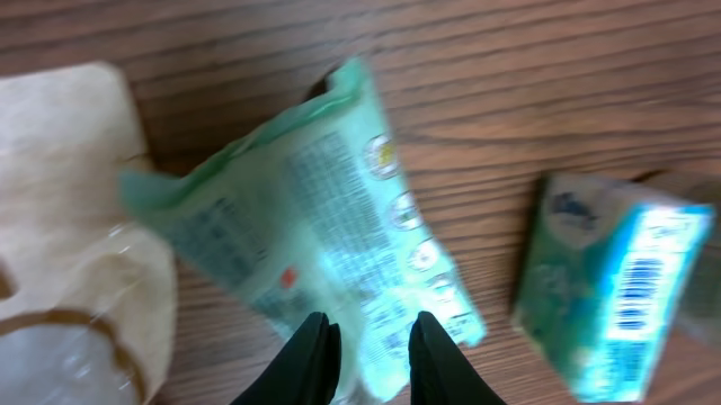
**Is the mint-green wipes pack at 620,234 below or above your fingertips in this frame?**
Above

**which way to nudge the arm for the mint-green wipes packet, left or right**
Left

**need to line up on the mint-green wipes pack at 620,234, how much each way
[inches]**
3.3 inches to the right / 0.5 inches up

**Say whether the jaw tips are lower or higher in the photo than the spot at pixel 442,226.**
Lower

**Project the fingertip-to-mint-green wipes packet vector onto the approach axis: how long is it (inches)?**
Approximately 0.8 inches

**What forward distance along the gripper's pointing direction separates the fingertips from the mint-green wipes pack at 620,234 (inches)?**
Approximately 1.1 inches

